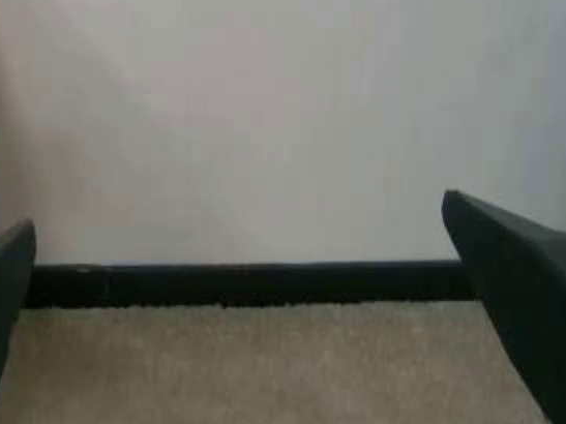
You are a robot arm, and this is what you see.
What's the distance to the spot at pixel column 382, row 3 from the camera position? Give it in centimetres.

I'd estimate 64.0 centimetres.

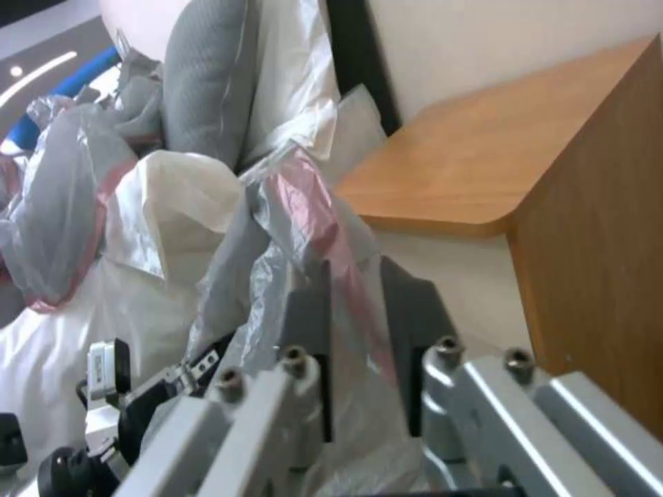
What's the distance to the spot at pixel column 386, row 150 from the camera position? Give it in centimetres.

I'd estimate 63.8 centimetres.

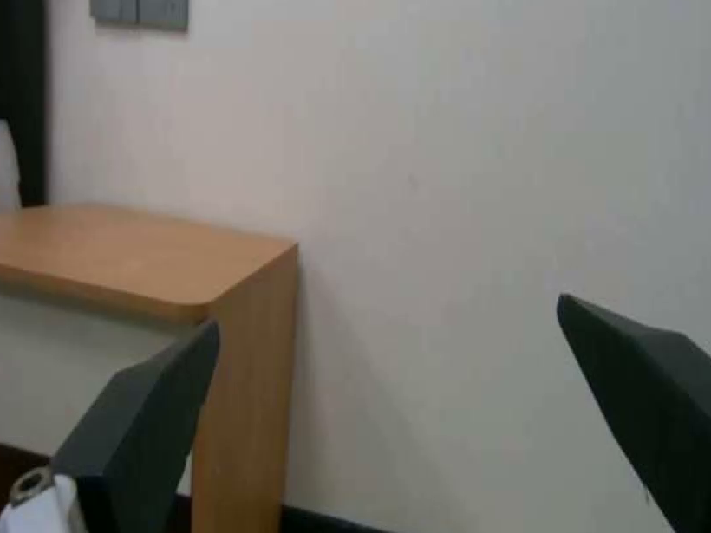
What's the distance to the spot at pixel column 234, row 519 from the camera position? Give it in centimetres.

I'd estimate 55.3 centimetres.

